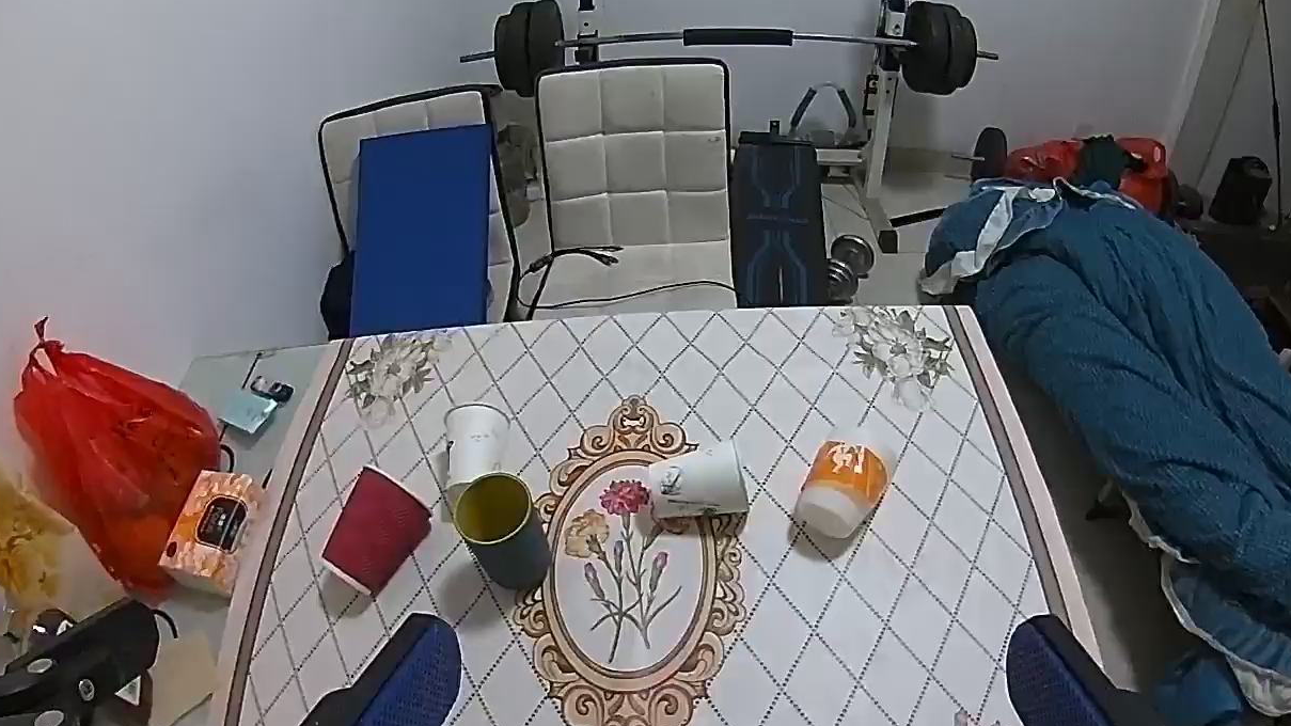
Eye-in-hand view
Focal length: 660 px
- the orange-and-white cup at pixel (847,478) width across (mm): 74
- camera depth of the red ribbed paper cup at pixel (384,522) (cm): 57
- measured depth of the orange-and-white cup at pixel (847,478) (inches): 24
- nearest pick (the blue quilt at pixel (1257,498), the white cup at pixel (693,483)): white cup
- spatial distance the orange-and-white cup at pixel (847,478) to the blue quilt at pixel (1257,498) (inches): 39
